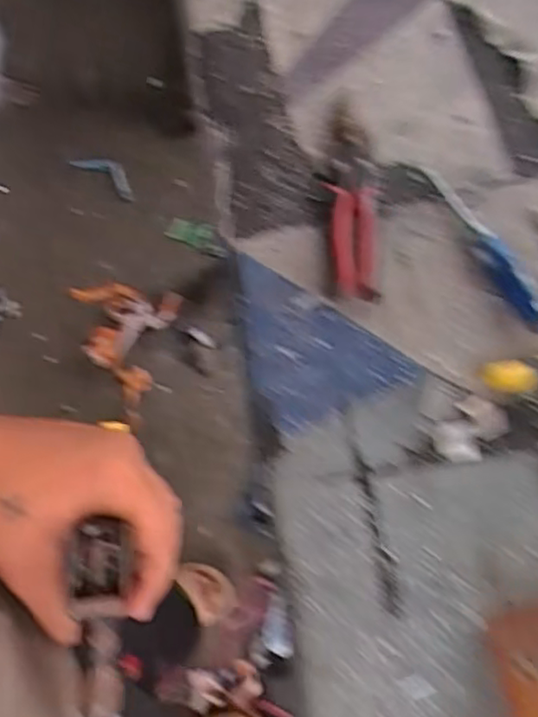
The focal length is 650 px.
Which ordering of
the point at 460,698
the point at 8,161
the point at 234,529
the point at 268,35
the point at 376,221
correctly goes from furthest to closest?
the point at 8,161 > the point at 234,529 > the point at 268,35 > the point at 376,221 > the point at 460,698

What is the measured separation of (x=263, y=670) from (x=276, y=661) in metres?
0.03

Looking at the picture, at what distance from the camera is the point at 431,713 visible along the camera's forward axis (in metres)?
0.42

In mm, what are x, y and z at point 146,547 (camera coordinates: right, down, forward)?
(-59, 91, 314)

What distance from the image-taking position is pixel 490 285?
0.56m

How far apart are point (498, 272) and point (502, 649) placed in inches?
11.70

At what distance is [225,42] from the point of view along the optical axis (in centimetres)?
72.3

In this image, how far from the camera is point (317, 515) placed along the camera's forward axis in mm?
473

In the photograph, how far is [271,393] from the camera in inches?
20.51

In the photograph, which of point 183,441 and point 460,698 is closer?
point 460,698

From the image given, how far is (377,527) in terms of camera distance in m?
0.47

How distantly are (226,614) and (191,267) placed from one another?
2.557 ft

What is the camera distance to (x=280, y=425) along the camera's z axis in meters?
0.51

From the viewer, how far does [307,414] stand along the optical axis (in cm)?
51.4

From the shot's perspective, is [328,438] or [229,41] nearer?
[328,438]

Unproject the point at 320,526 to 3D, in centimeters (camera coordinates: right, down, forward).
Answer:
(3.7, 12.1, 47.1)

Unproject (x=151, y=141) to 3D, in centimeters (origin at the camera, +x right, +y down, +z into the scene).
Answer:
(-30.7, -56.7, 171.5)

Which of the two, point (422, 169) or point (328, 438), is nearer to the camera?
point (328, 438)

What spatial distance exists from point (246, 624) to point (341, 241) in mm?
857

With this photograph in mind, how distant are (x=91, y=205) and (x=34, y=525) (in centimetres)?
145.3

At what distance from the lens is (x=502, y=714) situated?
414mm

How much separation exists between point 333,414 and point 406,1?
512 millimetres

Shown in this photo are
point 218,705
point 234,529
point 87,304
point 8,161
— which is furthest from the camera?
point 8,161
